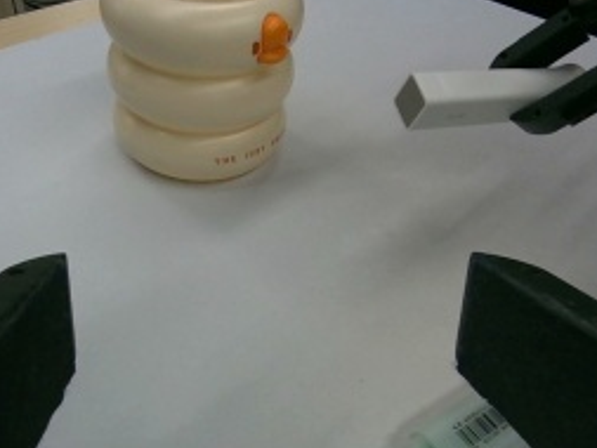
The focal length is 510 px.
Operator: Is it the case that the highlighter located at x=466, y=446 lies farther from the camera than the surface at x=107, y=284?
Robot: no
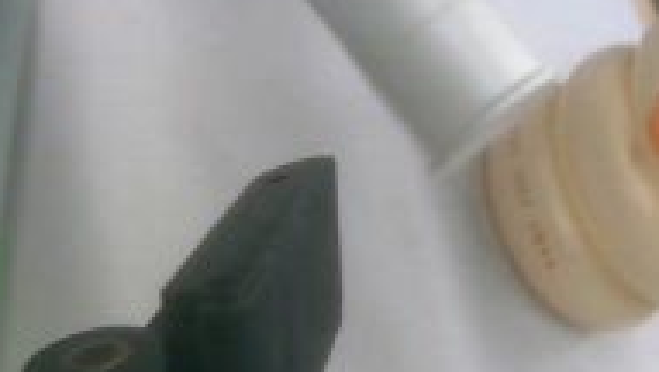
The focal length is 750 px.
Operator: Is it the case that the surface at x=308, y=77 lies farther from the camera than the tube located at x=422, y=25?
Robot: yes
